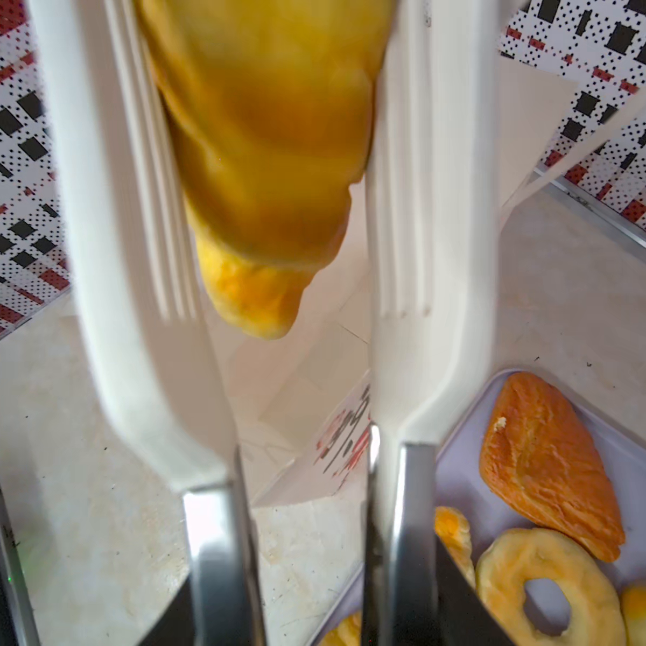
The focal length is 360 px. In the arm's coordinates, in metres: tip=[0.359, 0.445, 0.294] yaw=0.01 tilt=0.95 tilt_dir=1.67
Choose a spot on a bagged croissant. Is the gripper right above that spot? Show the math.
Bagged croissant: at (266, 70)
Spot straight below the gripper: (351, 516)
Offset right in the picture ≈ 0.000 m
Offset up in the picture ≈ 0.067 m
Picture right, in the arm's axes = (cos(yaw), sin(yaw)) = (cos(0.01), sin(0.01)) = (1.000, 0.010)
Picture up, in the arm's axes = (-sin(yaw), cos(yaw)) = (-0.010, 1.000)
Move = offset right × picture right + offset up × picture up = 0.000 × (1.000, 0.010) + 0.067 × (-0.010, 1.000) = (-0.001, 0.067) m
Target = tip + move = (0.359, 0.445) + (-0.001, 0.067) = (0.358, 0.512) m
Distance to move = √((-0.001)² + 0.067²) = 0.067 m
Lined up (within 0.02 m)? 0.067 ≥ 0.02, so no
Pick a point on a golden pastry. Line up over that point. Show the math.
Golden pastry: at (542, 469)
Spot straight below the gripper: (351, 516)
Offset right in the picture ≈ 0.157 m
Offset up in the picture ≈ 0.031 m
Picture right, in the arm's axes = (cos(yaw), sin(yaw)) = (cos(0.01), sin(0.01)) = (1.000, 0.010)
Picture up, in the arm's axes = (-sin(yaw), cos(yaw)) = (-0.010, 1.000)
Move = offset right × picture right + offset up × picture up = 0.157 × (1.000, 0.010) + 0.031 × (-0.010, 1.000) = (0.157, 0.033) m
Target = tip + move = (0.359, 0.445) + (0.157, 0.033) = (0.516, 0.478) m
Distance to move = √(0.157² + 0.033²) = 0.160 m
Lined up before the move (within 0.02 m)? 0.160 ≥ 0.02, so no
